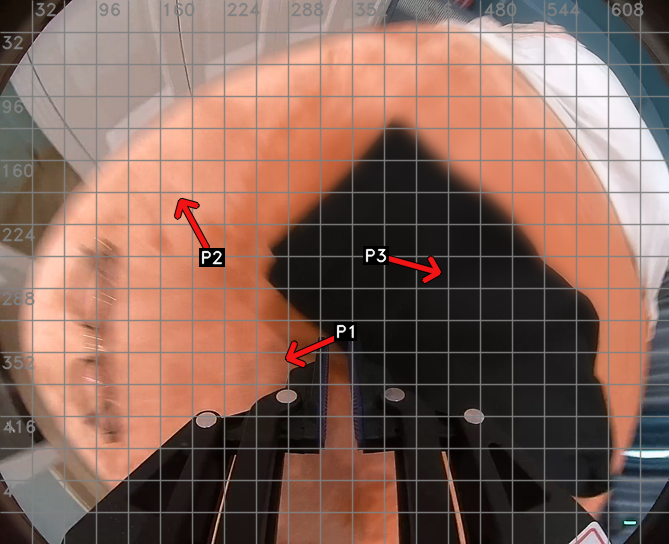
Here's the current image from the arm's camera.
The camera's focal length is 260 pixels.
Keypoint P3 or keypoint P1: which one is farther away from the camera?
keypoint P3

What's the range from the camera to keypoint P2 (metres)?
about 0.145 metres

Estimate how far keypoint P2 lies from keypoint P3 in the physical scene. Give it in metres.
about 0.181 metres

